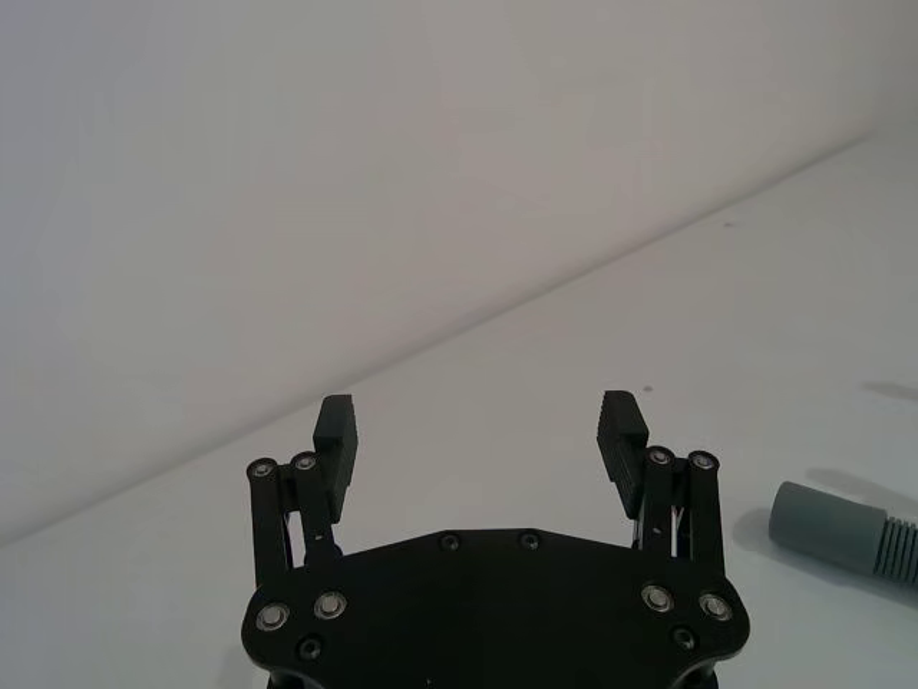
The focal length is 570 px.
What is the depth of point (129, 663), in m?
0.248
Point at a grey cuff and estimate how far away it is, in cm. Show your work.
Location: (839, 527)
Edges: (817, 558), (836, 497)
Apparent size = sqrt((836 - 817)^2 + (558 - 497)^2) = 64 px
Real size ≈ 2.5 cm
Distance = focal length * real size / apparent size = 570 * 2.5 / 64 = 22.3 cm
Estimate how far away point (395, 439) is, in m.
0.348
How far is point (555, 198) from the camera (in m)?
0.468
